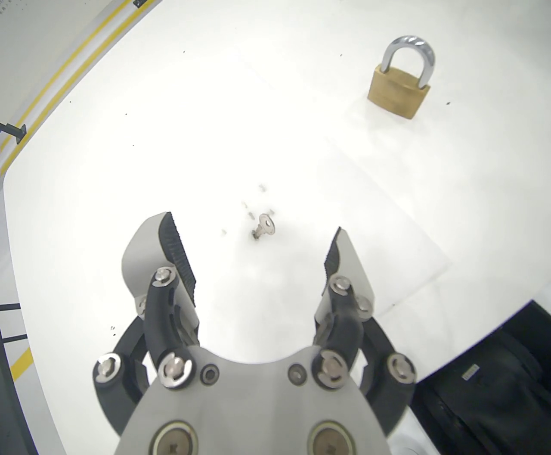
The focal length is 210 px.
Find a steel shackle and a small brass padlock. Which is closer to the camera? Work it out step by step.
Steel shackle: pixel (412, 42), depth: about 12.6 cm
Small brass padlock: pixel (398, 92), depth: about 16.3 cm
Compare the depths: 12.6 < 16.3
Closer: steel shackle
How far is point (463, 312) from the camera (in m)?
0.14
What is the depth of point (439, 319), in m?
0.15
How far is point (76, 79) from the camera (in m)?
1.37
